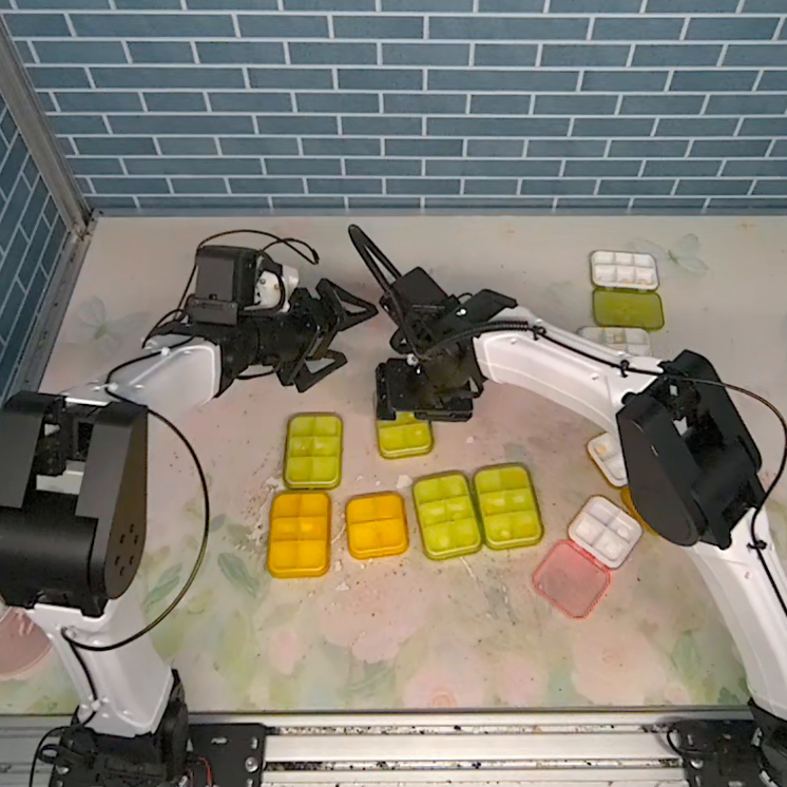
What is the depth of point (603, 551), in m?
0.89
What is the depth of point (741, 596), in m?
0.62
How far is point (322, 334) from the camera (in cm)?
84.1
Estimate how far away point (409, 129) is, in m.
1.15
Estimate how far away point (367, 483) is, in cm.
94.6
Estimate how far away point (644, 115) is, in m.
1.13
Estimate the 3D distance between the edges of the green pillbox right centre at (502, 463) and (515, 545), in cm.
9.7
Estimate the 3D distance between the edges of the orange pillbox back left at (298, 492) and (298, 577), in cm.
9.4
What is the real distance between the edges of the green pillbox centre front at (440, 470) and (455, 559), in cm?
10.5
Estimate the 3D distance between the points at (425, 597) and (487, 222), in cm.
59.4
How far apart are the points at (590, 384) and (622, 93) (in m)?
0.61
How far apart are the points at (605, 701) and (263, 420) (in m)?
0.51
